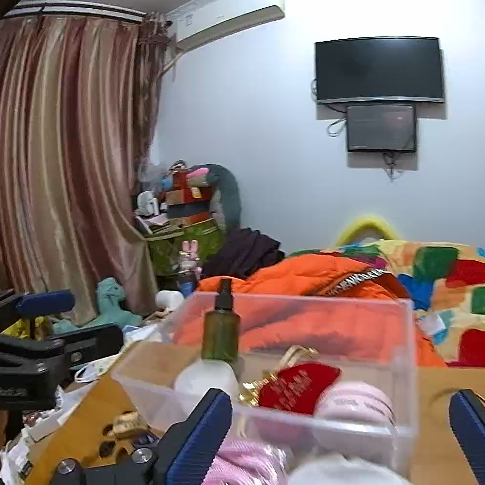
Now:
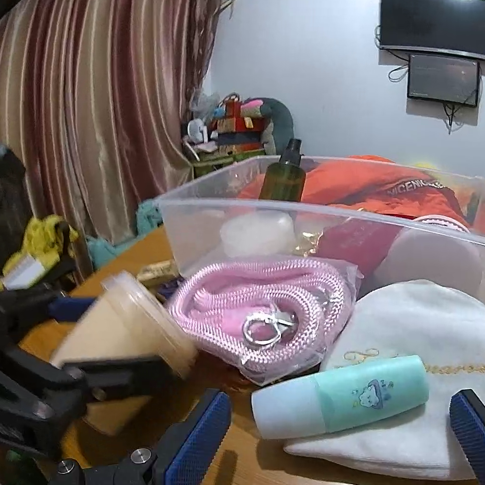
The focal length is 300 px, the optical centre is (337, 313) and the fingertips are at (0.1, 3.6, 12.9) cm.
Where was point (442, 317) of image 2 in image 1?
out of view
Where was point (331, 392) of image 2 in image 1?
out of view
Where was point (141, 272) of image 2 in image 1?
[115, 423]
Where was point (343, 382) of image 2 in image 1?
out of view
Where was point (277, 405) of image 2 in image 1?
out of view
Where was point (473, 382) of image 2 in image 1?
out of view
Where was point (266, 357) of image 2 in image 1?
out of view
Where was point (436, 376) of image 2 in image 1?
out of view
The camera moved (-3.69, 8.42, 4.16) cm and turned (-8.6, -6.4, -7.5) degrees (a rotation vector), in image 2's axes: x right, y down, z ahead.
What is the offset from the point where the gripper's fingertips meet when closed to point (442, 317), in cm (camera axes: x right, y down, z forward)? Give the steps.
In image 1: out of view, so can't triangulate
Depth by eye ≈ 13.4 cm
Right of the camera ≈ 4.9 cm
Down from the camera ≈ 0.1 cm
Offset = (right, down, depth) - fingertips = (4.9, 0.1, 13.4) - (0.1, 3.6, 12.9) = (4.8, -3.5, 0.5) cm
If I closed now, would that point be between the fingertips? no
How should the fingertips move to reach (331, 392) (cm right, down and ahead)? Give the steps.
In image 1: out of view, so can't triangulate
Depth by eye ≈ 11.5 cm
Right of the camera = (x - centre x) * depth / focal length = (331 - 337) * 11.5 / 300 = -0.2 cm
Down from the camera = (y - centre y) * depth / focal length = (392 - 313) * 11.5 / 300 = 3.0 cm
Offset = (right, down, depth) - fingertips = (-0.2, 3.0, 11.5) - (0.1, 3.6, 12.9) = (-0.3, -0.6, -1.4) cm
If I closed now, would that point be between the fingertips? yes
